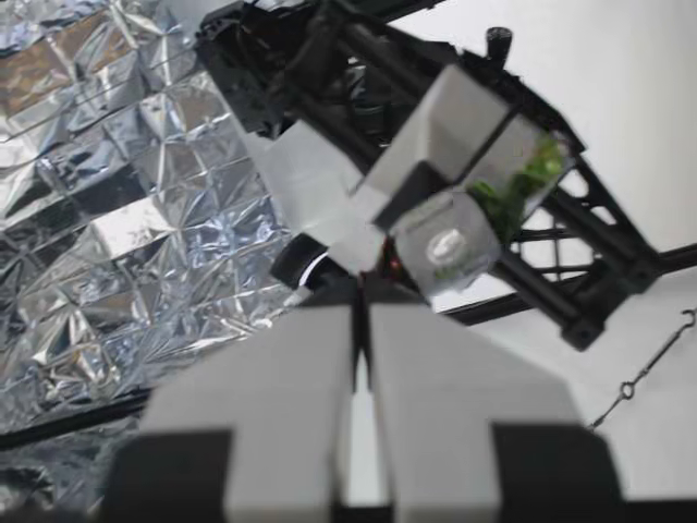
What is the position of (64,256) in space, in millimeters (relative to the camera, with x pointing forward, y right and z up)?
(1081, -476, 2)

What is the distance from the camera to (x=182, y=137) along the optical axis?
1.003 m

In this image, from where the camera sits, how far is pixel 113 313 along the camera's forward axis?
3.624 feet

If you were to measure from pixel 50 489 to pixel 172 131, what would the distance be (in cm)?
69.4

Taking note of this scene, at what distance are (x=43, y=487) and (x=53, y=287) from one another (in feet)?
1.279

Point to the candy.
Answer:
(445, 246)

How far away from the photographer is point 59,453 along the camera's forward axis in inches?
47.28

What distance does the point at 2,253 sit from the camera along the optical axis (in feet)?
3.571

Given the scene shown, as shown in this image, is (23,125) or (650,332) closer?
(650,332)

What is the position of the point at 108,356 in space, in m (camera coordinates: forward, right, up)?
(1.129, -0.426, -0.161)

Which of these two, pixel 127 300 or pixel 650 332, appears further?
pixel 127 300

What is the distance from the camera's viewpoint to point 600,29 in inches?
34.05

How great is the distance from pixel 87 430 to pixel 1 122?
0.522m

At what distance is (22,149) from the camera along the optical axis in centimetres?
102.7

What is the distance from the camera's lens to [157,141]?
3.303 feet

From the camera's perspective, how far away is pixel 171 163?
1016 millimetres

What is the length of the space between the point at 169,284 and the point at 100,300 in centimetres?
12.1

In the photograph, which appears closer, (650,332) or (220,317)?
(650,332)
